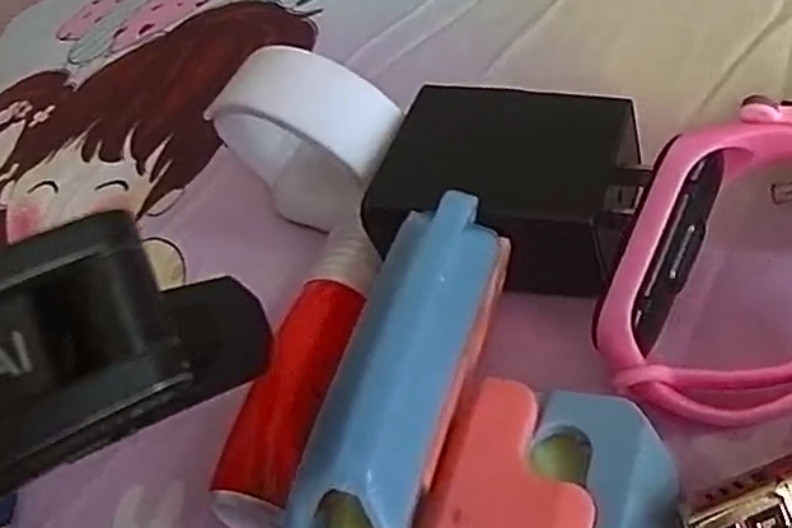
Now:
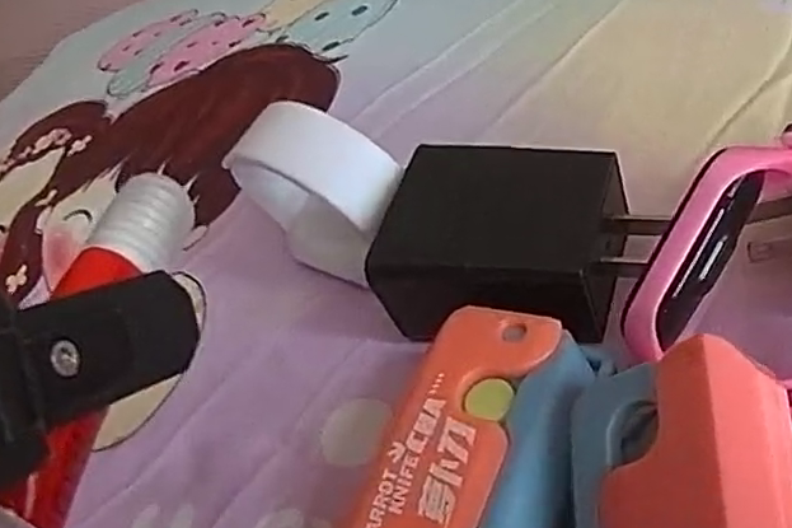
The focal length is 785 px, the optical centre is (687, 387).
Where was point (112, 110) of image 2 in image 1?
[74, 78]
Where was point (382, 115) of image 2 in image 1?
[368, 63]
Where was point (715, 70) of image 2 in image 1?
[716, 13]
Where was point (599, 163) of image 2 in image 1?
[612, 108]
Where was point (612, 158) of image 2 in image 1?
[625, 104]
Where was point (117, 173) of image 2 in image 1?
[83, 141]
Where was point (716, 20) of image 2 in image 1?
out of view
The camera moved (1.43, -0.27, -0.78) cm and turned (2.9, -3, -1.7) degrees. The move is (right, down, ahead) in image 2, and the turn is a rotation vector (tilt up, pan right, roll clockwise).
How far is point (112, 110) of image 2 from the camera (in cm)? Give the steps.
Match in image 1: (74, 78)
Lens distortion: too large to triangulate
Depth by eye ≈ 28.2 cm
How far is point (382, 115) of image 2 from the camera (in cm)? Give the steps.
Match in image 1: (368, 63)
Lens distortion: too large to triangulate
Depth by eye ≈ 23.5 cm
